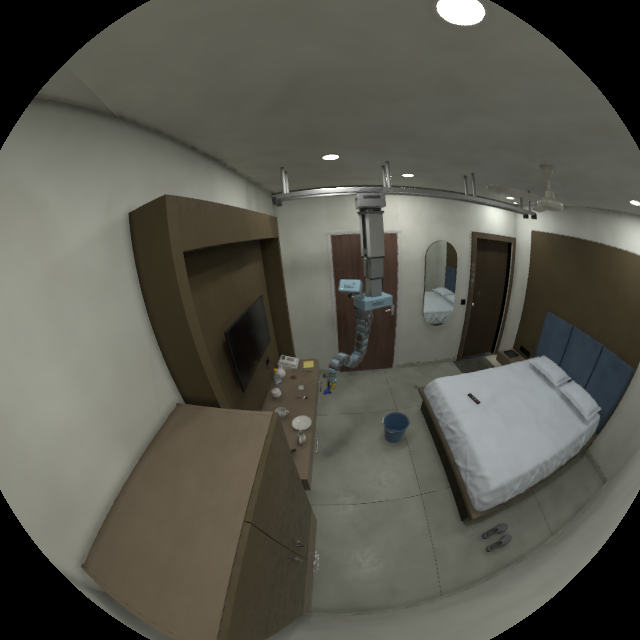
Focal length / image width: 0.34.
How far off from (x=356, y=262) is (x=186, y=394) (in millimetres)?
2450

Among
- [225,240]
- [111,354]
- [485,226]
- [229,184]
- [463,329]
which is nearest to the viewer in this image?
[111,354]

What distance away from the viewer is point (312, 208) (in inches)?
97.61

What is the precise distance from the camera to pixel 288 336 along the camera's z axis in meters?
2.337

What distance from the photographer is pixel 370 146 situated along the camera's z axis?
1114mm

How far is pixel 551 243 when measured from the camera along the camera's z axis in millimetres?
1602

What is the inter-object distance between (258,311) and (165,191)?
1137mm

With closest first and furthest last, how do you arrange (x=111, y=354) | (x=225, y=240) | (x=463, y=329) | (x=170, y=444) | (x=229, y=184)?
(x=111, y=354) < (x=170, y=444) < (x=225, y=240) < (x=229, y=184) < (x=463, y=329)

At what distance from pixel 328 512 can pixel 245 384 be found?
1.383 m

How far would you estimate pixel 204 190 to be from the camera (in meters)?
0.984

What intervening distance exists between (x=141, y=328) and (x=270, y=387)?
153.9 centimetres

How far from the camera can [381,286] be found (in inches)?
73.54

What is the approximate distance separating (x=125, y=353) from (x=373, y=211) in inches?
70.81

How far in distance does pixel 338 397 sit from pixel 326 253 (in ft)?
6.302

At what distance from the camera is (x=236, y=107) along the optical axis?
1.763 feet

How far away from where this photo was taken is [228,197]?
1.293 metres

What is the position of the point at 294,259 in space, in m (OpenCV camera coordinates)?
(-0.330, -0.784, 2.743)

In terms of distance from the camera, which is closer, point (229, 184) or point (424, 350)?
point (229, 184)

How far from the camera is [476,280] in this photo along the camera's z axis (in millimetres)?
2773

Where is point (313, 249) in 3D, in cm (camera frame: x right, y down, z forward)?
(-8.3, -89.8, 268.4)

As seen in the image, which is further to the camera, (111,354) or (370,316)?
(370,316)

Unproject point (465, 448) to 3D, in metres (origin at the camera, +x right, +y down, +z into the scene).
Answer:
(1.205, 1.064, 1.304)

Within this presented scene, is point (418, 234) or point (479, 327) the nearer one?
point (418, 234)
